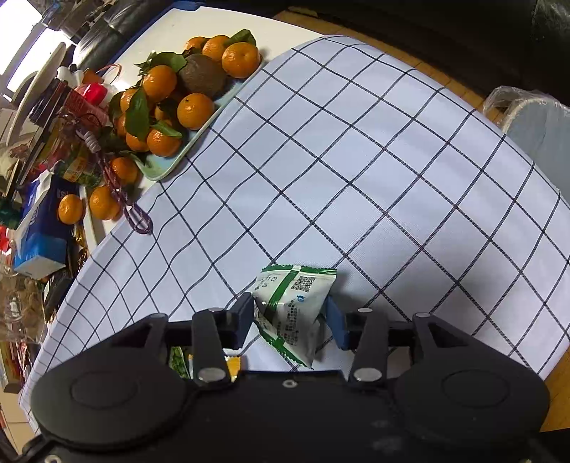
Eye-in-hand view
* **point (x=414, y=256) z distance from camera:** 16.7 cm
* **distance from camera to point (x=343, y=159):** 20.2 cm
* **point (x=163, y=334) distance from lens:** 7.3 cm
